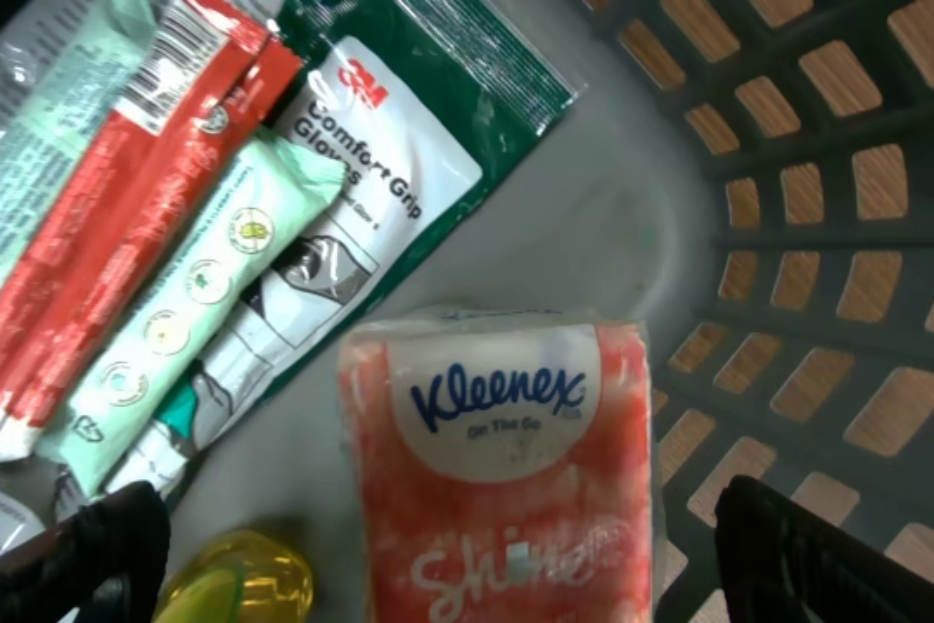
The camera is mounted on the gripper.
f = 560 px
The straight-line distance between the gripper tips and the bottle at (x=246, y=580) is 106 mm.
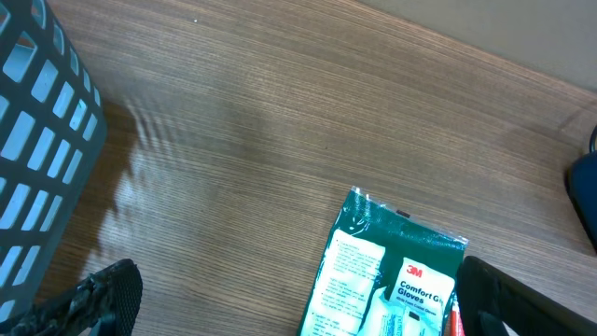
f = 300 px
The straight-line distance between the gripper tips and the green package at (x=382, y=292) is 218 mm.
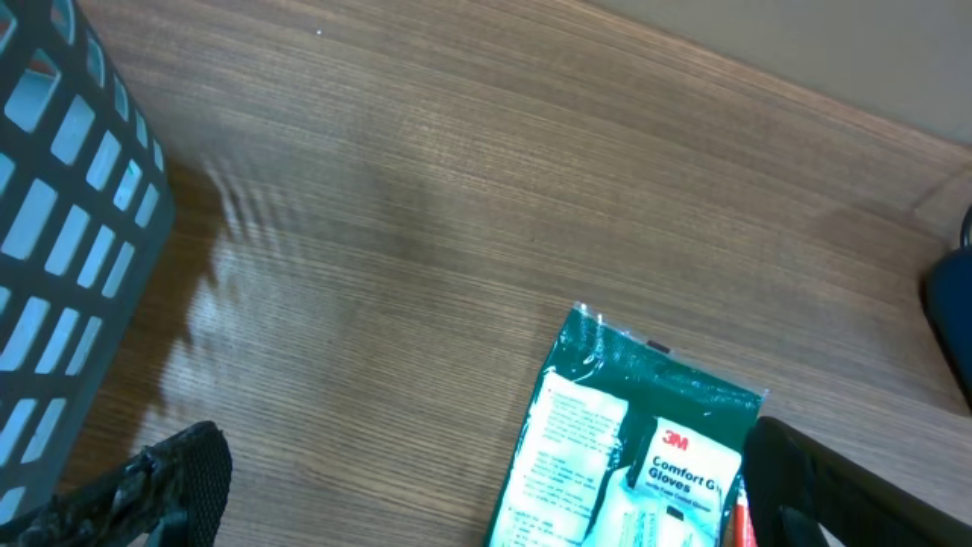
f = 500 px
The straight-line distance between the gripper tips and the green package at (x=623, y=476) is 217 mm.
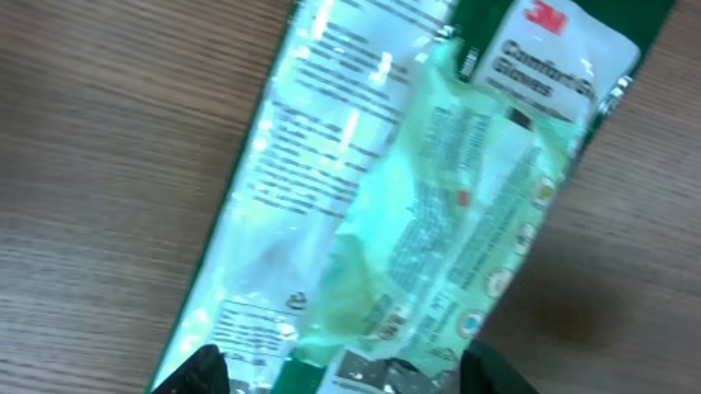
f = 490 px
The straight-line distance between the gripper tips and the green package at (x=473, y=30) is 138 mm.
